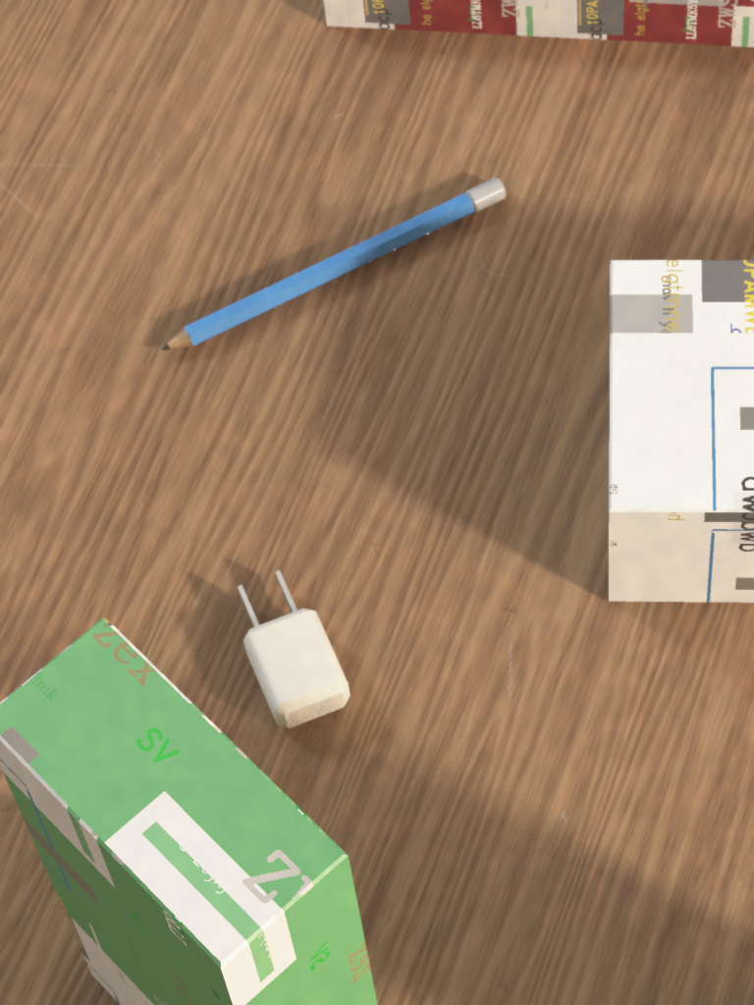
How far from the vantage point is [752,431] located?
0.835 metres

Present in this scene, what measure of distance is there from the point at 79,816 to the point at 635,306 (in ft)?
0.937

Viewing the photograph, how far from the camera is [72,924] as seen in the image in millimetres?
784

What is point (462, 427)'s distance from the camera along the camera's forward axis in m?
0.911

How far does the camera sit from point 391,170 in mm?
965

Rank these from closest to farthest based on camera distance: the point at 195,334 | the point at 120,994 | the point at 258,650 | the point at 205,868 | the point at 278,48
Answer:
the point at 205,868, the point at 120,994, the point at 258,650, the point at 195,334, the point at 278,48

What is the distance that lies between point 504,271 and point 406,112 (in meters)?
0.076

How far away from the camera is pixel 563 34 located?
0.988m

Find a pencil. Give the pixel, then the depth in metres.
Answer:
(339,264), 0.938 metres

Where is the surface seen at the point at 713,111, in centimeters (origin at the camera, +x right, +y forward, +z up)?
(11.6, 96.8, 13.6)

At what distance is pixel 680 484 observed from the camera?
0.828 metres

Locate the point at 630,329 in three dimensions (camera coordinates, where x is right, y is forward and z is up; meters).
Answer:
(0.078, 0.856, 0.053)

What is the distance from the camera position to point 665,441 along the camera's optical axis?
835 mm

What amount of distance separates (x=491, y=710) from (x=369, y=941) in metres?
0.083

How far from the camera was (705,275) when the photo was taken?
86.4 cm

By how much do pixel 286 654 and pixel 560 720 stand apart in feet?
0.283

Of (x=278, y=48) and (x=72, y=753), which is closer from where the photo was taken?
(x=72, y=753)

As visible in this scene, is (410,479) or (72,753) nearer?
(72,753)
